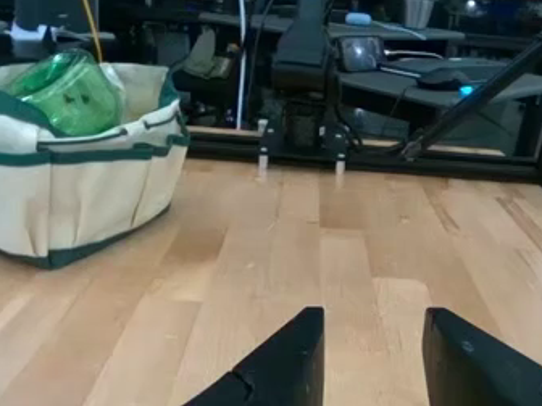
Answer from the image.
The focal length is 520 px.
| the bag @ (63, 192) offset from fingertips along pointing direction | 31 centimetres |
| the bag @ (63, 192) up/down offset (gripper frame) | down 5 centimetres |
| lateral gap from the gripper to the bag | left 22 centimetres |
